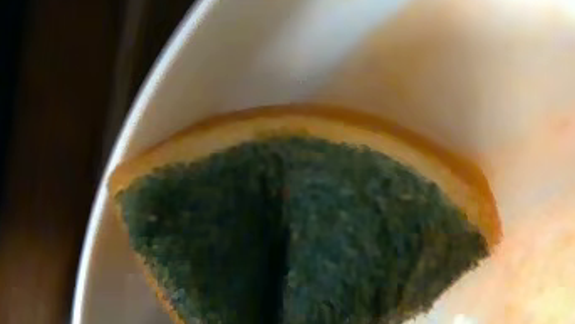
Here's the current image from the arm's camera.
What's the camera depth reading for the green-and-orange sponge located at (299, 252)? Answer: 0.077 metres
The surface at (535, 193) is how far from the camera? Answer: 0.089 metres
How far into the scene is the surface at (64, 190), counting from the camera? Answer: 0.100 metres
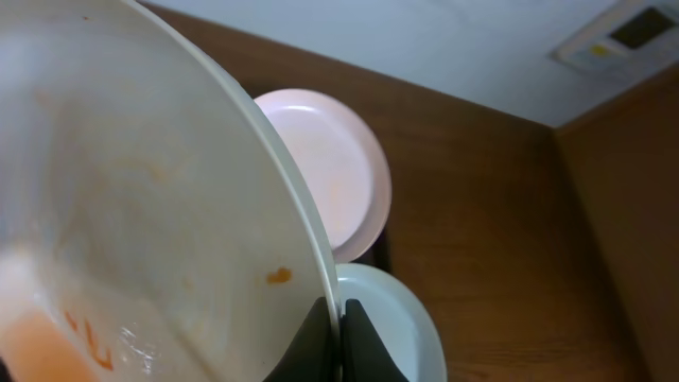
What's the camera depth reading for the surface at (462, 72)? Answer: 0.545 metres
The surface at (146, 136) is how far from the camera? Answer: 0.116 metres
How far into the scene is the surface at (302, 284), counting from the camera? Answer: 0.107 metres
